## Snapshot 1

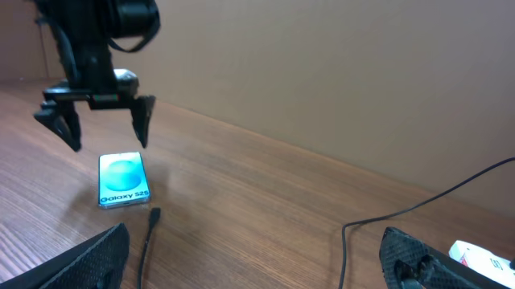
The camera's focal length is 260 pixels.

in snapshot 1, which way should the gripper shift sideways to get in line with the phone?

left

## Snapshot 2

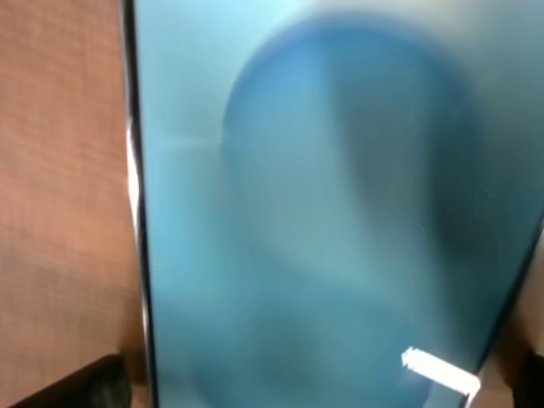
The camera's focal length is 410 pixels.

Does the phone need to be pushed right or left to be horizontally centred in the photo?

left

